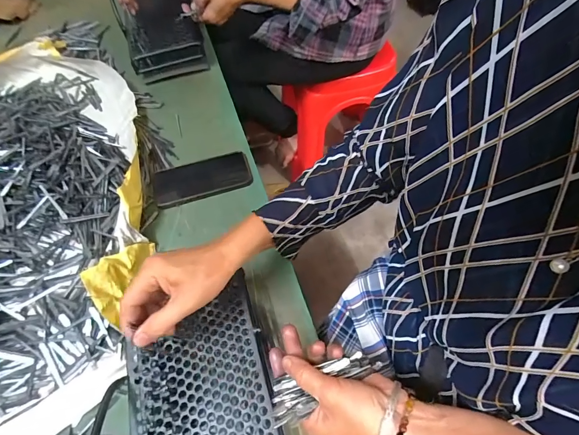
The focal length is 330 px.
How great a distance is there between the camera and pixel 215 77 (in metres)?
0.743

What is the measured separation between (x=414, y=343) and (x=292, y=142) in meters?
0.914

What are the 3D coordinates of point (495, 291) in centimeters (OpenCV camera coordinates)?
(16.6, 5.9, 25.9)

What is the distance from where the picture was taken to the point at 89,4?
1134 millimetres

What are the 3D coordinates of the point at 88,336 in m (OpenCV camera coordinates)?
(-0.263, 0.155, 0.432)

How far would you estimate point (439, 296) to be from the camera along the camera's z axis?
32.0 cm

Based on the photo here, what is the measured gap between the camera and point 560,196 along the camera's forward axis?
207 millimetres

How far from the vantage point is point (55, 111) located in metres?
0.674

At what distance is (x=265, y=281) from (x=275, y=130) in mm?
797

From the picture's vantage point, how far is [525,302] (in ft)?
0.782

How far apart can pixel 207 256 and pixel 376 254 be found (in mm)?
961

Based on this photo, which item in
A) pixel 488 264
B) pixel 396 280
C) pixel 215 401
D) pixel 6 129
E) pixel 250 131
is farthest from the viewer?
pixel 250 131

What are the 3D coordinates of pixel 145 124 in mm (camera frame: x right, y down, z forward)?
(-288, -187, 658)

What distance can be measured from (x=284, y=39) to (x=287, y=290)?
0.649 m

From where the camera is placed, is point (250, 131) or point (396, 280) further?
point (250, 131)

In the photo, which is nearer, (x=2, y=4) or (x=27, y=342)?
(x=27, y=342)

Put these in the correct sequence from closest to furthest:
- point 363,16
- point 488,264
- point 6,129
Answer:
point 488,264 < point 6,129 < point 363,16

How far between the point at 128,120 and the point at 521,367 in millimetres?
697

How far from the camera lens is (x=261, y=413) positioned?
0.333 meters

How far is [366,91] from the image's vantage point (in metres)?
0.971

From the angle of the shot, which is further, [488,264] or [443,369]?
[443,369]

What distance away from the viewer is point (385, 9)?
72.9cm

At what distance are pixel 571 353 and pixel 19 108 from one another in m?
0.897
